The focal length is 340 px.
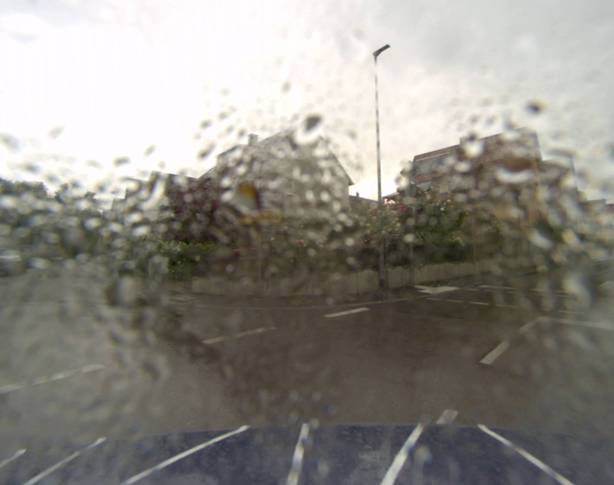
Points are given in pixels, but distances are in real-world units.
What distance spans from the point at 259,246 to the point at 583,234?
124 feet

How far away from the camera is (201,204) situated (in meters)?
18.4

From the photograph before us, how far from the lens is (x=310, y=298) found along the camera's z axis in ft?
34.0

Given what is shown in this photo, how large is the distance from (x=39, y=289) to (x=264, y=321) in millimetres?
12110

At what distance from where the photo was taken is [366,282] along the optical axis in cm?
1114

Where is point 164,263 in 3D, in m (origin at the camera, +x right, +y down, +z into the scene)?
(-6.46, 0.95, 15.58)

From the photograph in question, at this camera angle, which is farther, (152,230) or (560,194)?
(560,194)

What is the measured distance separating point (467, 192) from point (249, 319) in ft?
72.9

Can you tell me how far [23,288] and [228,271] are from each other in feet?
35.2

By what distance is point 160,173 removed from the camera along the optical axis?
38104 millimetres

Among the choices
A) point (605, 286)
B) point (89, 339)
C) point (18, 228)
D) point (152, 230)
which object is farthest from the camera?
point (18, 228)

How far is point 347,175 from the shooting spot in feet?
93.4

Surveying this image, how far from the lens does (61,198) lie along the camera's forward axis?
5702 cm

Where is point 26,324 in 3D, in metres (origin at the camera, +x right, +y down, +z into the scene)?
(-6.37, 1.87, 7.73)

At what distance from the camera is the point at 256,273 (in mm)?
10657

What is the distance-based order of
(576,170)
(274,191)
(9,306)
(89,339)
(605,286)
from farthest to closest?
(576,170) > (274,191) > (605,286) > (9,306) > (89,339)

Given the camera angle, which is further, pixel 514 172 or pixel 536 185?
pixel 536 185

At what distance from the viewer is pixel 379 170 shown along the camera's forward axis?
38.3 feet

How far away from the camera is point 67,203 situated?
5387 centimetres

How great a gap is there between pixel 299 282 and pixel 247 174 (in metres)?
16.8

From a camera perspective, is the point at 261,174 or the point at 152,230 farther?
the point at 261,174

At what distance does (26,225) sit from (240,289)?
65001 mm

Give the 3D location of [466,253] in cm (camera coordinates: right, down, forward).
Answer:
(791, 58, 1681)
